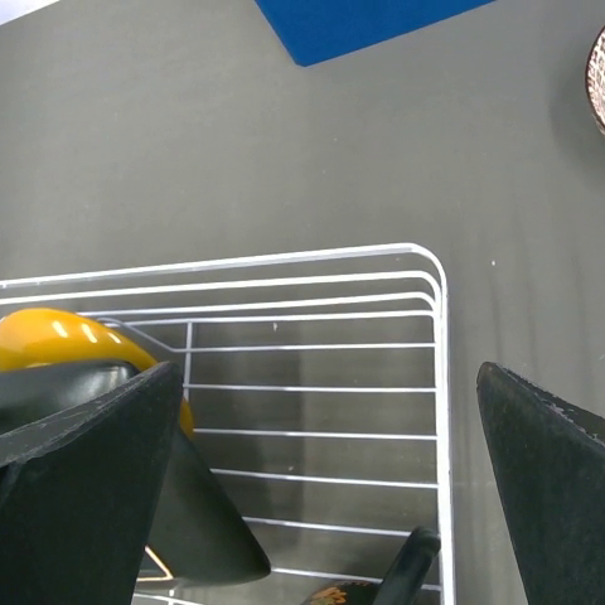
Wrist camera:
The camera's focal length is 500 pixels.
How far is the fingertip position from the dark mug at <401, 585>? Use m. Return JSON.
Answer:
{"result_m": 0.156}
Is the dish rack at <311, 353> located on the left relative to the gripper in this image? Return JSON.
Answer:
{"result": true}
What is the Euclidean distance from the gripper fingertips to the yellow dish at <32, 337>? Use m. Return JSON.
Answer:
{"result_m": 0.259}
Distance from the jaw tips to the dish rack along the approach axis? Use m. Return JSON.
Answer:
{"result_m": 0.131}
